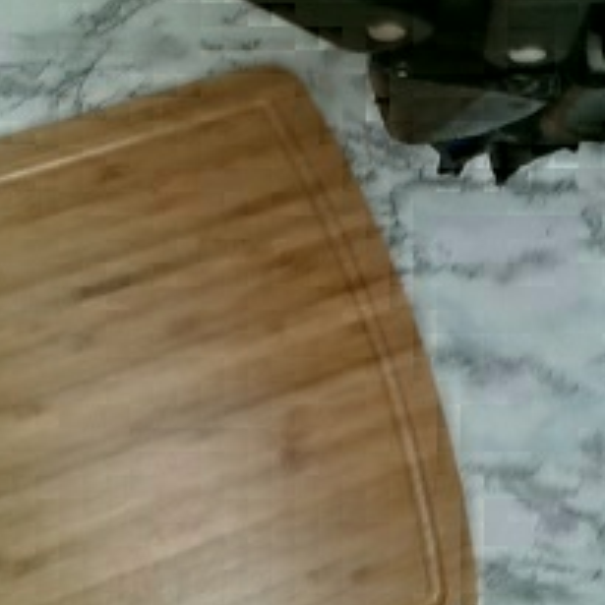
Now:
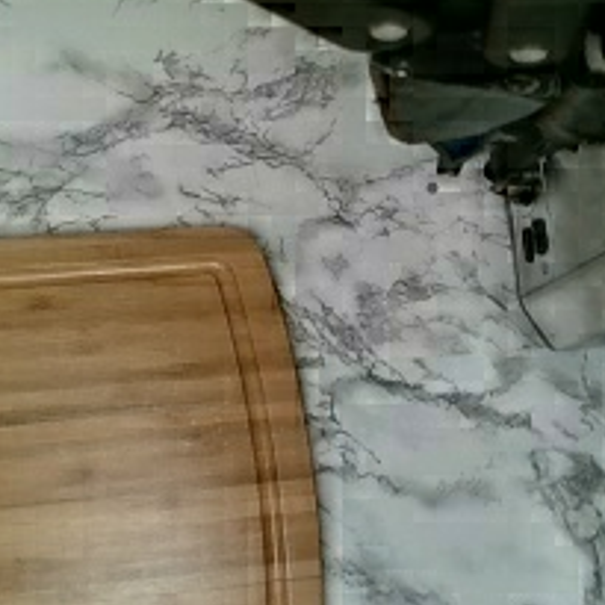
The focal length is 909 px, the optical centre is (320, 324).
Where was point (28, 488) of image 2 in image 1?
[143, 344]
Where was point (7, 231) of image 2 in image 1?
[53, 119]
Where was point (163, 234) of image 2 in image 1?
[203, 86]
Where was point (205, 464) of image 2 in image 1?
[298, 286]
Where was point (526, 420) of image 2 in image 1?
[572, 183]
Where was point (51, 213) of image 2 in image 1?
[89, 94]
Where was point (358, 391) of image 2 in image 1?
[414, 194]
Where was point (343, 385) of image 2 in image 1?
[400, 191]
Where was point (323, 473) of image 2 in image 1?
[402, 275]
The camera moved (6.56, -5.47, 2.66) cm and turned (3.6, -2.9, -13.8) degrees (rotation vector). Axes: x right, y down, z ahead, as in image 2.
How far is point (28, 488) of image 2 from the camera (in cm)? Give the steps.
Same point in image 1: (143, 344)
Lens distortion: small
Corrected for the turn = (143, 344) rotated by (-3.6, 2.9, 13.8) degrees = (183, 363)
Parallax in x = 183 - 28 = 155 px
Pixels from centre = 183 - 320 = -137 px
Depth = (focal length * move right - pixels from centre * move ahead) / parallax = (909 * 6.56 - (-137) * 2.66) / 155 = (5963.04 - (-364.42)) / 155 = 6327.46 / 155 = 40.8 cm
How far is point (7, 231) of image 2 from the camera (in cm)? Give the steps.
Same point in image 1: (53, 119)
Lens distortion: small
Corrected for the turn = (53, 119) rotated by (-3.6, 2.9, 13.8) degrees = (153, 129)
Parallax in x = 153 - 7 = 146 px
Pixels from centre = 153 - 320 = -167 px
Depth = (focal length * move right - pixels from centre * move ahead) / parallax = (909 * 6.56 - (-167) * 2.66) / 146 = (5963.04 - (-444.22)) / 146 = 6407.26 / 146 = 43.9 cm
